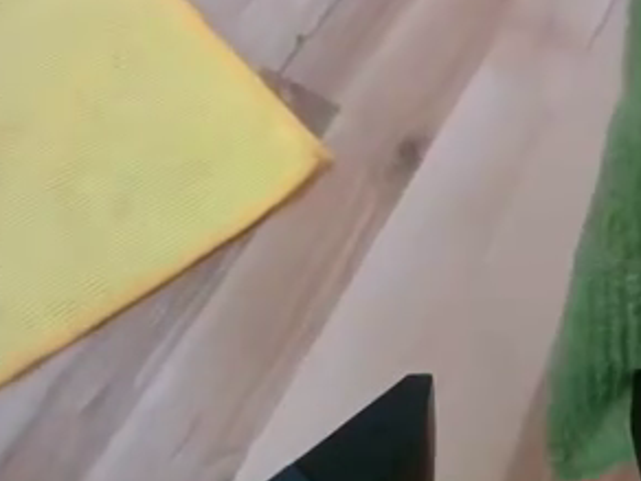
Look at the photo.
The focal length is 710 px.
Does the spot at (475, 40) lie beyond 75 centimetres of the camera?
nope
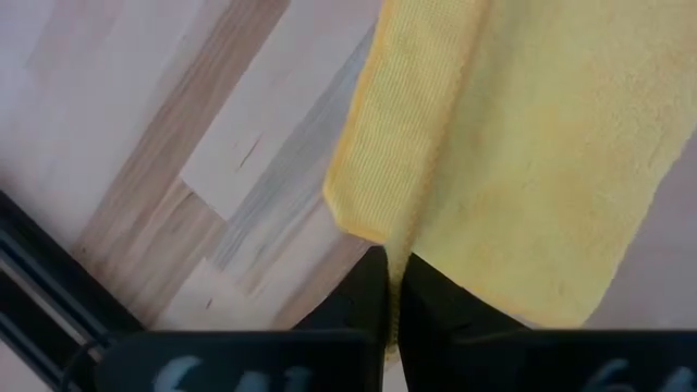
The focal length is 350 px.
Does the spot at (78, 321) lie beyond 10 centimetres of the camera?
yep
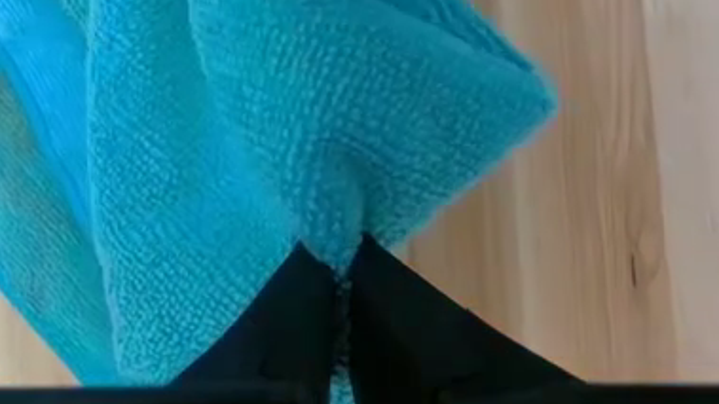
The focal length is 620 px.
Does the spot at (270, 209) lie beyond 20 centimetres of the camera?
nope
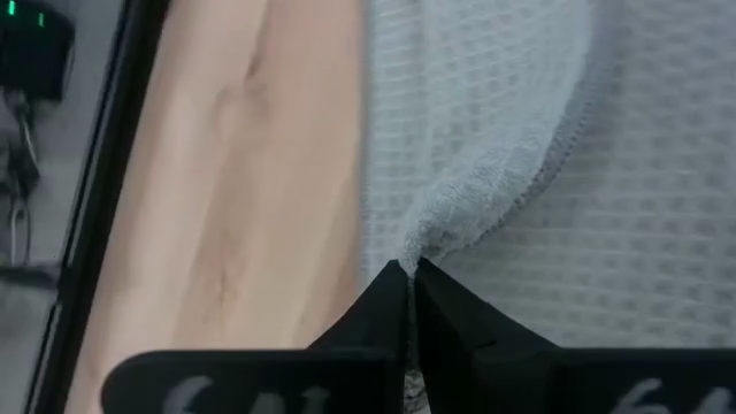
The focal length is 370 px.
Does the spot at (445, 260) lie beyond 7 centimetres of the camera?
yep
